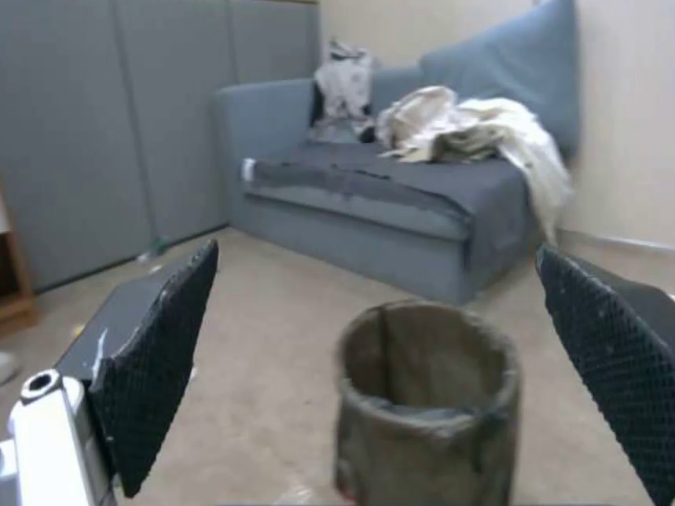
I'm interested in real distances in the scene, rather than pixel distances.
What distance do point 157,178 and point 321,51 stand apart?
1085 mm

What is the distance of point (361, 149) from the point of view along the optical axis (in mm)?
1733

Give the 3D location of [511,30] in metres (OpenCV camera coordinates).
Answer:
(0.654, -0.625, 1.444)

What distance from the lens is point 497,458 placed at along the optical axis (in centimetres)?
40.8

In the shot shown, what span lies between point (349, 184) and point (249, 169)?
2.046 ft

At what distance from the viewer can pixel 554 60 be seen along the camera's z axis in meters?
1.374

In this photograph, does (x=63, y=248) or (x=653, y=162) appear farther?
(x=63, y=248)

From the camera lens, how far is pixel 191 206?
1980 mm

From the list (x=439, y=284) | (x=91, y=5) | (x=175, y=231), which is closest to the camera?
(x=439, y=284)

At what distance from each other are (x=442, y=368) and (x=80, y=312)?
1391 millimetres

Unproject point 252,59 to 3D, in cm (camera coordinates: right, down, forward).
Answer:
(-44.6, -76.6, 202.7)

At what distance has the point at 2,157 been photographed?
4.776 ft

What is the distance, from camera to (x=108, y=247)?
1.776 m

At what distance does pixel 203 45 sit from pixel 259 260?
0.868 m

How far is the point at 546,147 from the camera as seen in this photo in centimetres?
129.3

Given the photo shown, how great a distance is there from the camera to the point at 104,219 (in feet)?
5.713

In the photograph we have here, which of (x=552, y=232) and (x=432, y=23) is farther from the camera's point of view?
(x=432, y=23)

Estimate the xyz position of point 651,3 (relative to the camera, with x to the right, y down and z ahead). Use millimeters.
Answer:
(1016, -606, 1253)

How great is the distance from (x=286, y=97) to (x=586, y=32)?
1319 mm

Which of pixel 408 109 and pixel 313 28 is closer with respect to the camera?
pixel 408 109

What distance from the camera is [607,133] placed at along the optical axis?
140.1 centimetres

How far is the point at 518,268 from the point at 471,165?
316mm

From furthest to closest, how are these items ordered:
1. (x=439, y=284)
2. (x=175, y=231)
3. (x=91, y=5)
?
(x=175, y=231)
(x=91, y=5)
(x=439, y=284)
